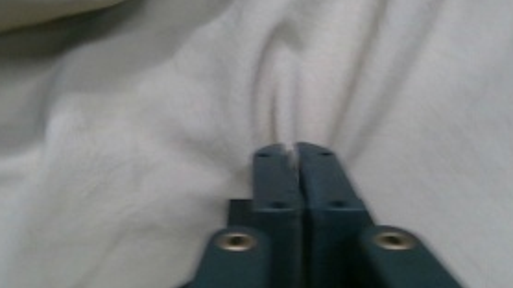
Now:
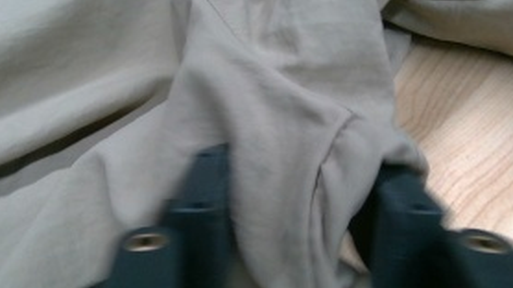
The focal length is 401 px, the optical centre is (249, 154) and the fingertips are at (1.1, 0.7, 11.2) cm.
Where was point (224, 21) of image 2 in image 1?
out of view
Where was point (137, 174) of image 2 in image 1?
[418, 15]
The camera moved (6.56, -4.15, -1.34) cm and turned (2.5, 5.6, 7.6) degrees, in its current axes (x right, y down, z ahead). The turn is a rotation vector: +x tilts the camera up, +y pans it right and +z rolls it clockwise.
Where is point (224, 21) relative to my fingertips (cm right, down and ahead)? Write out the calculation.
Same point in image 1: out of view, so can't triangulate
Depth ≈ 12.8 cm
Right of the camera = (x - centre x) · depth / focal length = (224 - 249) · 12.8 / 401 = -0.8 cm
Down from the camera = (y - centre y) · depth / focal length = (21 - 154) · 12.8 / 401 = -4.2 cm
From the fingertips = (right, down, depth) - fingertips = (-0.8, -4.2, 12.8) - (1.1, 0.7, 11.2) = (-1.9, -4.9, 1.6) cm
Between the fingers? no
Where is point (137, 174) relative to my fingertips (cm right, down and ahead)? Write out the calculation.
Same point in image 1: (418, 15)
Lens distortion: small
Without the rotation = (418, 15) rotated by (-2.5, -5.6, -7.6) degrees = (354, 21)
Disparity in x = 354 - 137 = 217 px
Pixels from centre = 354 - 249 = 105 px
Depth = (focal length · move right - pixels from centre · move ahead) / disparity = (401 · 6.56 - 105 · (-1.34)) / 217 = (2630.56 - (-140.7)) / 217 = 2771.26 / 217 = 12.8 cm
Right of the camera = (x - centre x) · depth / focal length = (137 - 249) · 12.8 / 401 = -3.6 cm
Down from the camera = (y - centre y) · depth / focal length = (174 - 154) · 12.8 / 401 = 0.6 cm
From the fingertips = (right, down, depth) - fingertips = (-3.6, 0.6, 12.8) - (1.1, 0.7, 11.2) = (-4.7, -0.1, 1.6) cm
Between the fingers? maybe
